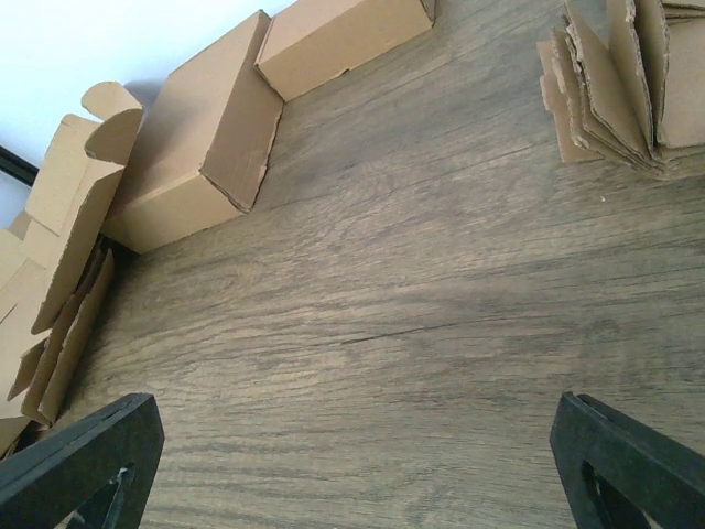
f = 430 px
So how far is the surface at <280, 374> from the surface at <87, 146>? Round it.
10in

Checking: how far is the surface at <87, 146> from my camera right now? Round it.
14in

Depth reading at the surface at <637, 445>? Round it.
3in

Compute the norm of the vector from the surface at <288, 39> to the surface at <610, 190>. Round it.
14in

